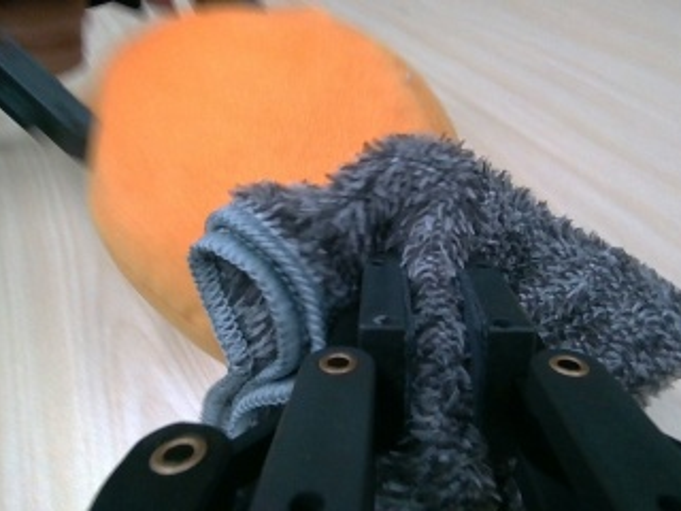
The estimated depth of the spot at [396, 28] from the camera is 360 millimeters.
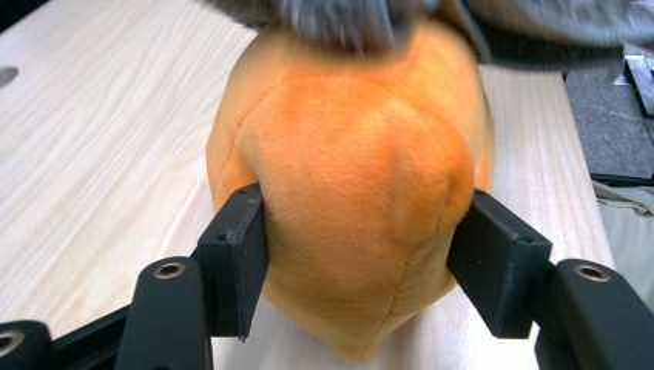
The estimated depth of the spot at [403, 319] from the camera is 100 millimeters.
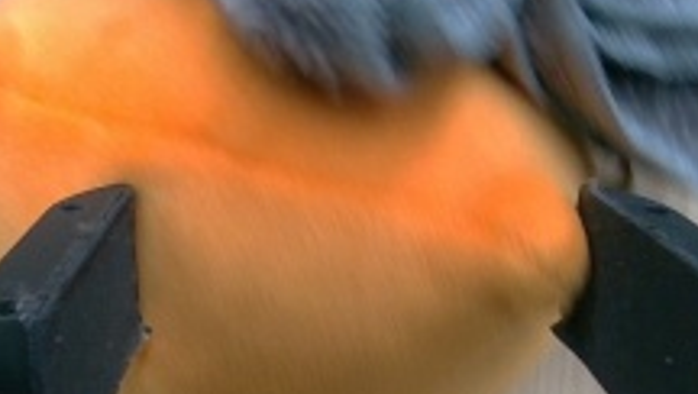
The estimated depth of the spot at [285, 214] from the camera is 93 millimeters.
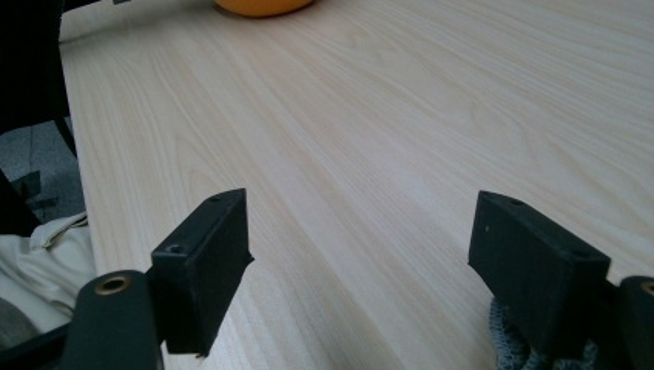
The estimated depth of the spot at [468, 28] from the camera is 294 millimeters.
